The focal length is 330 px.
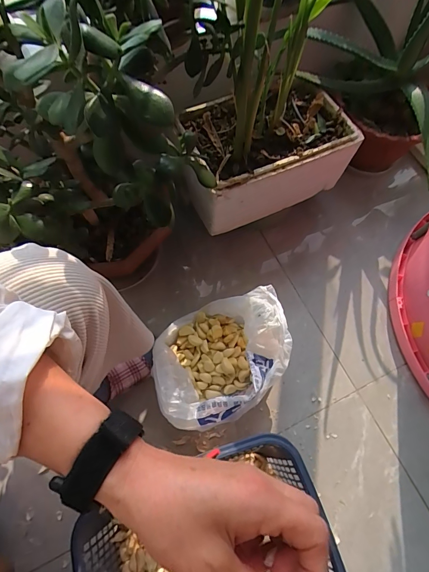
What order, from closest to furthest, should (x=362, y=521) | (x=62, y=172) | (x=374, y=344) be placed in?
(x=62, y=172) → (x=362, y=521) → (x=374, y=344)

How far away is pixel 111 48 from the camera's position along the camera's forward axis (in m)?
0.27

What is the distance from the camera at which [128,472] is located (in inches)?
7.84

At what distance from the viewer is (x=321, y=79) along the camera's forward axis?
66.3cm

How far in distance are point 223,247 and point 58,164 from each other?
0.38 metres

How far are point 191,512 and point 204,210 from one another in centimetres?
51.5

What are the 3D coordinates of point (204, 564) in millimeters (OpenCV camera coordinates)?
(-6, 152, 182)

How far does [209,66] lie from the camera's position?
47.6 centimetres

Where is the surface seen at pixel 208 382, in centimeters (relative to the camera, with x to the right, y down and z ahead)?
(-1.2, 19.2, 66.0)

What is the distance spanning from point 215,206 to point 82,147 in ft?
0.79

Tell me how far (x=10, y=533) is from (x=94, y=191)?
0.60 m

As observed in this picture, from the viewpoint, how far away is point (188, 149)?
1.409 ft

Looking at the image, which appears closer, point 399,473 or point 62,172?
point 62,172

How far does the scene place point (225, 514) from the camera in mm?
188

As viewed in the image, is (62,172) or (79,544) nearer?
(79,544)

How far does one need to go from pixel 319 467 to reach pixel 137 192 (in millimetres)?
584

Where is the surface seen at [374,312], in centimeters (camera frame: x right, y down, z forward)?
(35.5, 5.9, 73.7)

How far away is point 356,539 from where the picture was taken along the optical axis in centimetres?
58.2

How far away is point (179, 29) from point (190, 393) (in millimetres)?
567

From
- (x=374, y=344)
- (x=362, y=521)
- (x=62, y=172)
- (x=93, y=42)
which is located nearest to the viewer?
(x=93, y=42)

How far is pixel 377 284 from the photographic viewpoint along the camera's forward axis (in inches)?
29.89

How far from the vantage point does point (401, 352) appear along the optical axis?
27.73 inches

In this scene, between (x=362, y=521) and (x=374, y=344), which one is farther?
(x=374, y=344)
